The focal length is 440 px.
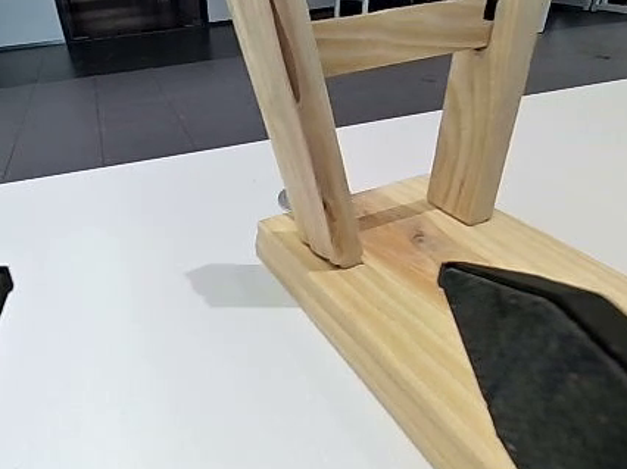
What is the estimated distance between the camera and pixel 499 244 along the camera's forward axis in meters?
0.299

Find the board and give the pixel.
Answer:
[436,296]

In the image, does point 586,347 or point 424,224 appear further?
point 424,224

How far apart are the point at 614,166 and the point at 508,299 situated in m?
0.450

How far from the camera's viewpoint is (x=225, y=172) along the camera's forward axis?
1.469ft

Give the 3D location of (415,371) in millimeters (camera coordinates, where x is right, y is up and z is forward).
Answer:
(46, -62, 205)

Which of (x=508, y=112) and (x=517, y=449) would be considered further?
(x=508, y=112)

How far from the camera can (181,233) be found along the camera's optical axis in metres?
0.350

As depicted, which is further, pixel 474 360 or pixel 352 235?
pixel 352 235

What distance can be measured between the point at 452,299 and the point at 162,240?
11.24 inches

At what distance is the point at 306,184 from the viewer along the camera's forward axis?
0.822 feet

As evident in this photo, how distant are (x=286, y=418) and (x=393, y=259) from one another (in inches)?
4.84

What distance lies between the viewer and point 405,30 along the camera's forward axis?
24.6cm

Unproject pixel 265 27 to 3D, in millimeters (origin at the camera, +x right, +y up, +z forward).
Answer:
(-22, 93, 208)

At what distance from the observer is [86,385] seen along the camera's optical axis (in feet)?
0.694

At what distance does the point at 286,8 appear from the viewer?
0.670ft

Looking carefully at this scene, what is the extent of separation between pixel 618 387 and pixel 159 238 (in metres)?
0.324

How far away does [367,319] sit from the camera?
0.770 feet
